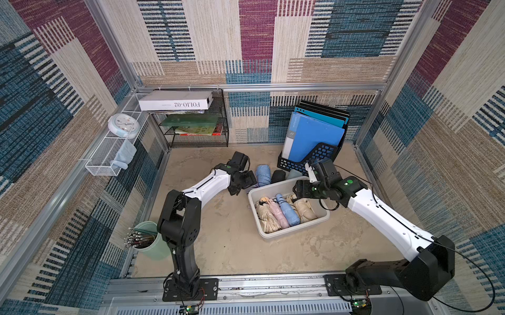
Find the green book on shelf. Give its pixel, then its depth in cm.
(170, 120), 99.4 cm
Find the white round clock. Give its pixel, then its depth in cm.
(126, 125), 77.0 cm
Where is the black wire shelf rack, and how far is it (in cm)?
(207, 128), 103.8 cm
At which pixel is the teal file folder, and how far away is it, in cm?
(339, 120), 89.7 cm
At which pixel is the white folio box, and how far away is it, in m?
(155, 99), 0.811 m
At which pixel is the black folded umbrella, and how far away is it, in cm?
(278, 175), 106.3 cm
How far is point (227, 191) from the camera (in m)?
0.889
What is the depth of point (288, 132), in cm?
98.3
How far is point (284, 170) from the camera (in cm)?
109.6
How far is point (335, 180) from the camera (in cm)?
61.5
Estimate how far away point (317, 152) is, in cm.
90.6
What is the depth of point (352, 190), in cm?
54.3
